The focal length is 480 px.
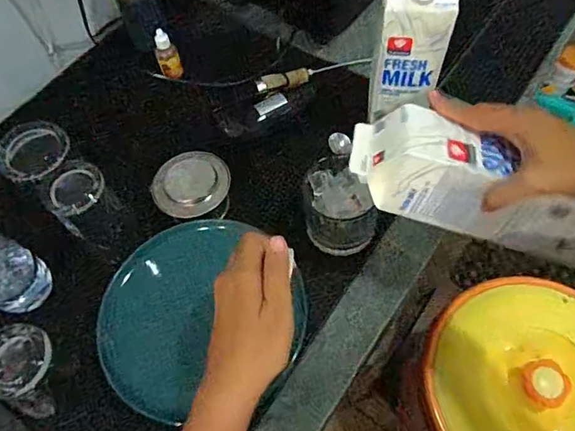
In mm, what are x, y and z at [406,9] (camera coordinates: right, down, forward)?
(119, -206, 478)

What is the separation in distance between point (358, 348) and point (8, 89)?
65.3 cm

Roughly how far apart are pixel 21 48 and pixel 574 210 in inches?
31.58

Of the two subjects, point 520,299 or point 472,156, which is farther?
point 520,299

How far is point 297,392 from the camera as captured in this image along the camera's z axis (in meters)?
0.510

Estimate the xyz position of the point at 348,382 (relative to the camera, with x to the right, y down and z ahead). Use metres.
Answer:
(0.067, 0.182, 0.522)

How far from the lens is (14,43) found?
761 millimetres

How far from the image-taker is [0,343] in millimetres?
449

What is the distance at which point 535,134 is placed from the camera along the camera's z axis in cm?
148.2

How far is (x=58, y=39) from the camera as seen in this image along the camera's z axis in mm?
731

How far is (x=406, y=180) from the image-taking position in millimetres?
400

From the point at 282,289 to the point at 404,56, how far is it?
1.062 ft

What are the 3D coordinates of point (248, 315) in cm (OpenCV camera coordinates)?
(-2.7, 6.9, 33.6)

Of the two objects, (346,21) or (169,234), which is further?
(346,21)

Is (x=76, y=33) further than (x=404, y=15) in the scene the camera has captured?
Yes

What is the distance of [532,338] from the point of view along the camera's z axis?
0.657 meters

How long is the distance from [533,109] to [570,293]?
1010 mm

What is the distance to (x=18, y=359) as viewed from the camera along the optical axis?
45.6 centimetres

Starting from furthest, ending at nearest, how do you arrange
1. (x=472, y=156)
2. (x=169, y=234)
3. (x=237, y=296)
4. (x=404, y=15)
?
(x=169, y=234)
(x=404, y=15)
(x=472, y=156)
(x=237, y=296)

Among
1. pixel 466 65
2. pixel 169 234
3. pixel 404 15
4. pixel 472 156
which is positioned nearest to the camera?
pixel 472 156

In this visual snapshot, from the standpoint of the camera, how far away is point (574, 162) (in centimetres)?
156.5

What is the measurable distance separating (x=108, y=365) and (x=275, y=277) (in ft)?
0.773

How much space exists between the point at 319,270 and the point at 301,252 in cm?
3.0
